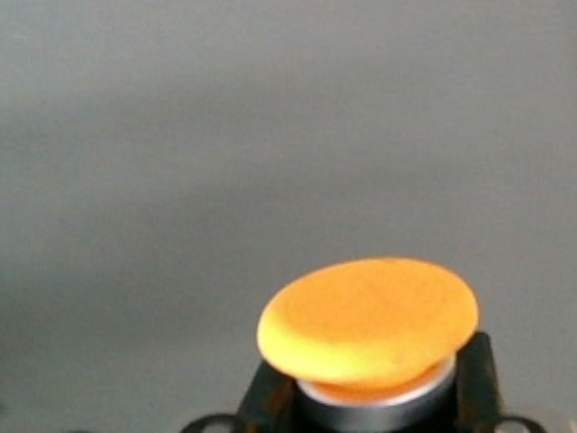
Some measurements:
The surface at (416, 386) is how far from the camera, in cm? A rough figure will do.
~13 centimeters
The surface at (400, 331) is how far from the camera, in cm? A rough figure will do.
~14 centimeters
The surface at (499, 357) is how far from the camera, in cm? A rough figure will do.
~44 centimeters
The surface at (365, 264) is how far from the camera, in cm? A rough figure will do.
~16 centimeters
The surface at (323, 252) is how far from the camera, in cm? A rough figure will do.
~44 centimeters
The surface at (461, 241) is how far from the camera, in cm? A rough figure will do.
~42 centimeters
